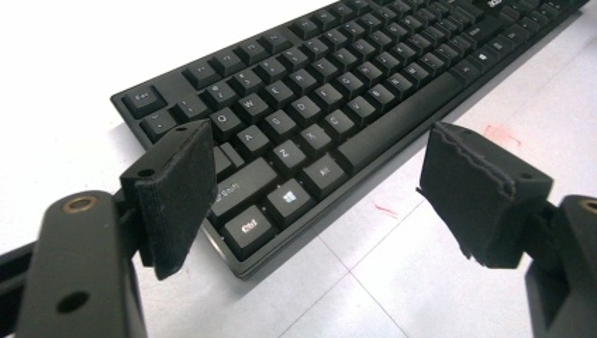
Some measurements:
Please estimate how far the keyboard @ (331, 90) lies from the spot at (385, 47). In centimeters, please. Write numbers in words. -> Seven centimetres
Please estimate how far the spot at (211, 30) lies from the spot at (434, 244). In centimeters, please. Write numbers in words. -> Twenty-two centimetres
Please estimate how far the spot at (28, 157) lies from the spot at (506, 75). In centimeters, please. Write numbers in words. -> Thirty-three centimetres
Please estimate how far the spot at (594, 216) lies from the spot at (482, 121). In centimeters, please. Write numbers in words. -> Seventeen centimetres
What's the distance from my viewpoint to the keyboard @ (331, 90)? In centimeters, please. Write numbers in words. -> Nineteen centimetres
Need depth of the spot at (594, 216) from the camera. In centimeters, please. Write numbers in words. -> Seven centimetres
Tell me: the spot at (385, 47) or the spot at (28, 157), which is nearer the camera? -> The spot at (28, 157)
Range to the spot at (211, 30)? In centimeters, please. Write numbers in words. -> Twenty-four centimetres
